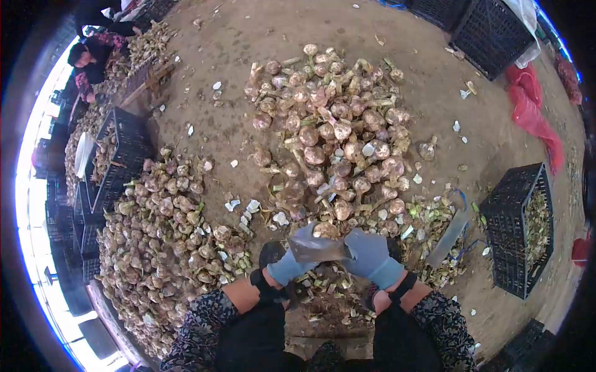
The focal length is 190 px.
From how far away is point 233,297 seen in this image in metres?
0.275

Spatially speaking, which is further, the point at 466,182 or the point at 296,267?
the point at 466,182

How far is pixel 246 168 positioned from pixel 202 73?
53.9 cm

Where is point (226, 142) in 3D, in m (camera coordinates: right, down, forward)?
(-0.285, -0.145, 0.622)

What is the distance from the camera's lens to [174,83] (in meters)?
0.701

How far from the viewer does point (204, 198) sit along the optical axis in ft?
2.022

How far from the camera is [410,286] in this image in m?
0.296

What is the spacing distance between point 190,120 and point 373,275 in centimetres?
81.2

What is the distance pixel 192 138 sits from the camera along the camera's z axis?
0.638 meters

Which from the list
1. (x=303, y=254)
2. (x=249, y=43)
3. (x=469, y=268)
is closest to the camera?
(x=303, y=254)

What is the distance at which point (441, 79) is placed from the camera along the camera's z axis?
0.559 metres

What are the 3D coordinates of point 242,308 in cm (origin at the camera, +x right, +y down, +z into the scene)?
(-11.6, 22.6, 27.8)

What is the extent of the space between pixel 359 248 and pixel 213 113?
0.668 metres

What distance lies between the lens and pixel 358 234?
1.165ft

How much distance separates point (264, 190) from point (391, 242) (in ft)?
1.383

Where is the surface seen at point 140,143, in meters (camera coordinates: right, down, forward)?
(-0.775, -0.185, 0.624)

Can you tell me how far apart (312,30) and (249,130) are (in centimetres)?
53.7

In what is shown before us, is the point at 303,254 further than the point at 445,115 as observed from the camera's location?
No

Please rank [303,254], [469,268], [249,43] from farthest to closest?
[249,43], [469,268], [303,254]

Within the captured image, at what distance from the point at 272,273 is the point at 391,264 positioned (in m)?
0.230

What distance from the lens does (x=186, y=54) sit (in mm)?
716

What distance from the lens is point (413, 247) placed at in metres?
0.523

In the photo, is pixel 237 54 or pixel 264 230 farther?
pixel 237 54
